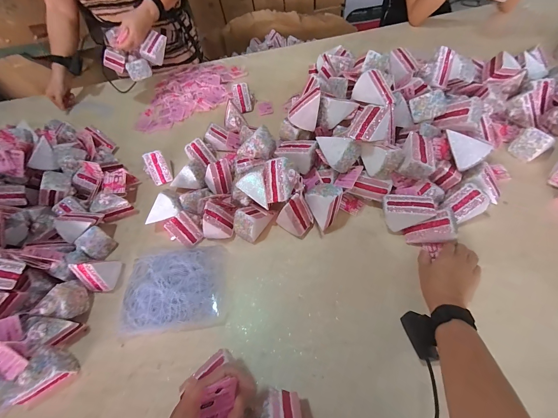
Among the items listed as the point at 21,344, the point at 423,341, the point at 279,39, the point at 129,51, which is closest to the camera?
the point at 423,341

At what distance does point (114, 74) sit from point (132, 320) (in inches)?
39.97

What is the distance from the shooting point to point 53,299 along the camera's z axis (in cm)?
50.1

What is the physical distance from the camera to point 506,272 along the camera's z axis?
0.480 meters

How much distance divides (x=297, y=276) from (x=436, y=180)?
0.358 meters

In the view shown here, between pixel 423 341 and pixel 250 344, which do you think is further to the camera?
pixel 250 344

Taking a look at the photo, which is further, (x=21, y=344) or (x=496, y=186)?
(x=496, y=186)

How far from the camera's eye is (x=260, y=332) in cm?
48.6

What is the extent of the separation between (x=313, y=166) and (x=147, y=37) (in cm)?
71.6

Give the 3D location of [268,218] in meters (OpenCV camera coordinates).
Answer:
(-0.024, 0.022, 0.584)

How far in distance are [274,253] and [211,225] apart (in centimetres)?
14.8

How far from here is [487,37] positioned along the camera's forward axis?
89.9cm

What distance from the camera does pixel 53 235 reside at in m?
0.621

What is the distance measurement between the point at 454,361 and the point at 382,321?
11.9 centimetres

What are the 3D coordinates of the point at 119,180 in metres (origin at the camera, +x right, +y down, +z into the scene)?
(-0.413, -0.074, 0.659)

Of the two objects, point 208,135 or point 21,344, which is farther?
point 208,135

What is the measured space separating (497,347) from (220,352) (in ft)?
1.491

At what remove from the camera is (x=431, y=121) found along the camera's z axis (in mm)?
587

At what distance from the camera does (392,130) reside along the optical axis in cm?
56.8

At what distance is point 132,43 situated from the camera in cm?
79.8

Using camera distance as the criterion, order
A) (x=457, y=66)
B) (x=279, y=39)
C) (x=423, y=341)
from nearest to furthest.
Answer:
(x=423, y=341) < (x=457, y=66) < (x=279, y=39)

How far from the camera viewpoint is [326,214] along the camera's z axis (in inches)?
20.31

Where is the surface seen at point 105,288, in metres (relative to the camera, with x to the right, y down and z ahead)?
(-0.367, 0.169, 0.540)
